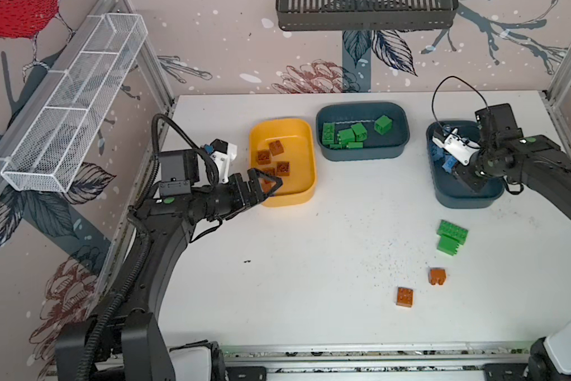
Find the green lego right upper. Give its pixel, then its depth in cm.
(451, 230), 94.2 cm
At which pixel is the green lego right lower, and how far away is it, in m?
(447, 245), 0.926 m
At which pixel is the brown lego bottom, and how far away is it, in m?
(405, 296), 0.840 m
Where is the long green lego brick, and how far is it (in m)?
(328, 128), 1.144 m
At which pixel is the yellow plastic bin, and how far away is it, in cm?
(285, 147), 111.6 cm
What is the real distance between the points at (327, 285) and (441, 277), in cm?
24.3
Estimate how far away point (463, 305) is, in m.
0.849
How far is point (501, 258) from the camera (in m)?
0.907
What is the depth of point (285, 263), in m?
0.910
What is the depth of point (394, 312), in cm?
84.6
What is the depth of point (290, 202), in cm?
100.4
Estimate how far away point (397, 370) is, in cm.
77.5
